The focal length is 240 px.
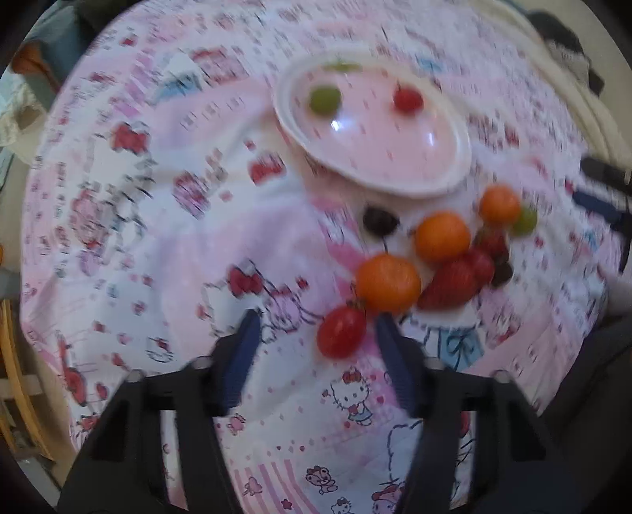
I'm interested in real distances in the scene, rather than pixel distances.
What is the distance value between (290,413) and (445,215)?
171 mm

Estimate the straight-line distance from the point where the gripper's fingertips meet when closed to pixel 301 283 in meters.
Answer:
0.033

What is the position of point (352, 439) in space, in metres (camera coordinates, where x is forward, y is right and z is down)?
(0.112, 0.020, 0.109)

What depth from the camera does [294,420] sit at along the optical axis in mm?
125

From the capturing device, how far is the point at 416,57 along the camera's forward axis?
0.234m

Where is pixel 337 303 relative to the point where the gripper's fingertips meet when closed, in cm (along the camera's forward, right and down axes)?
(3.0, 1.3, -0.1)

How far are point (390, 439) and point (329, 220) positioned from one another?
0.512 ft

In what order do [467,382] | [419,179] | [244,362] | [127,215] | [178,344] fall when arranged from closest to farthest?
[467,382]
[244,362]
[178,344]
[127,215]
[419,179]

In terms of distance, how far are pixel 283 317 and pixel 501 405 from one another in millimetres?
129

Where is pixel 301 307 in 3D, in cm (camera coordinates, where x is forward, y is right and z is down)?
(15.4, -1.0, 3.4)

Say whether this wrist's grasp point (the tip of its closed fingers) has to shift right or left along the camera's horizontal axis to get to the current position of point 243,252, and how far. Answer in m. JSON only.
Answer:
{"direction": "left", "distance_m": 0.047}

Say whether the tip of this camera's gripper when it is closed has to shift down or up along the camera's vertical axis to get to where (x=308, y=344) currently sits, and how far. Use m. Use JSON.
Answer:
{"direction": "down", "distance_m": 0.023}

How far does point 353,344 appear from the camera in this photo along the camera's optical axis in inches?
5.40

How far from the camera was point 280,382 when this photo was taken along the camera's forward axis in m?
0.138

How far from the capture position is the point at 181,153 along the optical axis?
0.168 m

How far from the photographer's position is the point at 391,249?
0.177 meters

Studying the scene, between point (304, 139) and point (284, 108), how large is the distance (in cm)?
3.9

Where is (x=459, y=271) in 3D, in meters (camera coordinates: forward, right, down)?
(0.145, 0.097, 0.012)

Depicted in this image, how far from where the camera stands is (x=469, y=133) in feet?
0.715

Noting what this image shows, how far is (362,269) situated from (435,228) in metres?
0.061

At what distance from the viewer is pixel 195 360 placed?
7.2 cm

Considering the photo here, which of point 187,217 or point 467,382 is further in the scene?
point 187,217

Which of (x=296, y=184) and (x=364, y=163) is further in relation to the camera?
(x=364, y=163)

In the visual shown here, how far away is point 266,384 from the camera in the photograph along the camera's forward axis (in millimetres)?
136

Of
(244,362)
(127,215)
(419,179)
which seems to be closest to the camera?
(244,362)

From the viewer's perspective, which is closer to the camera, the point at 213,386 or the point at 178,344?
the point at 213,386

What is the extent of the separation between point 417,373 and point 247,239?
4.89 inches
